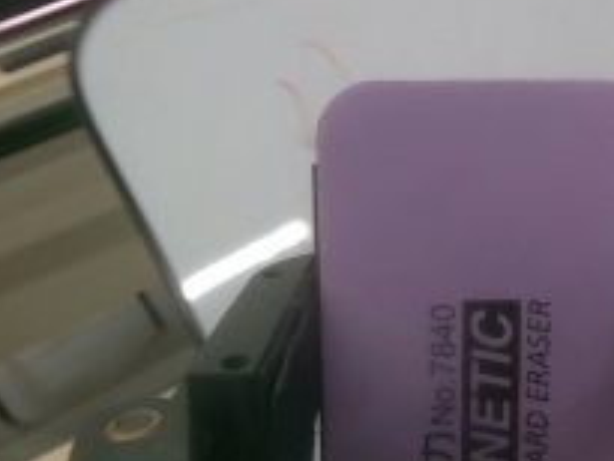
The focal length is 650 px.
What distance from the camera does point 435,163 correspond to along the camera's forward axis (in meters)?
0.09

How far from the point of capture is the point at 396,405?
0.09m

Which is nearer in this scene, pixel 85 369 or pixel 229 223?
pixel 229 223

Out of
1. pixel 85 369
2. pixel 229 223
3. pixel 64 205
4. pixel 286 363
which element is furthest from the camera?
pixel 85 369

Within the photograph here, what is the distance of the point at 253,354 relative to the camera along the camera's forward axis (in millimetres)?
75

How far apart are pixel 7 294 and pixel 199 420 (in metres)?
1.51

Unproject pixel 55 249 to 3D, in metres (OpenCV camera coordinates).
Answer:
(-0.496, 0.042, 1.410)

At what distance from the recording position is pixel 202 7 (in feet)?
0.74

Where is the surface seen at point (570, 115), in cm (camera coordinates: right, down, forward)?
(3.6, -1.6, 8.6)

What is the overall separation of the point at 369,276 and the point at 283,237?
0.381 feet

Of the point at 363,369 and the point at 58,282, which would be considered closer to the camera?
the point at 363,369

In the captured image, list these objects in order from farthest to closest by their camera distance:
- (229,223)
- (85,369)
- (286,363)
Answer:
(85,369), (229,223), (286,363)

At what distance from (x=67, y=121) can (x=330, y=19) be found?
980 mm

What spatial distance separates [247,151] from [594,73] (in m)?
0.12

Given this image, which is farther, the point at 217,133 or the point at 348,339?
the point at 217,133

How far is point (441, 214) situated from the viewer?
88mm

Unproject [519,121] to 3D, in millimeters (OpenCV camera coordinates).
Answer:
(29, -15, 87)

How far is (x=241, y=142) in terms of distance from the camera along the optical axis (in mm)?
214

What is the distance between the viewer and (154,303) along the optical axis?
5.906ft

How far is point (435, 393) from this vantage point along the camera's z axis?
3.45 inches

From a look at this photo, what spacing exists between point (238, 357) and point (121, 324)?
5.853 ft

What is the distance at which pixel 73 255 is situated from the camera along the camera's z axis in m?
1.42
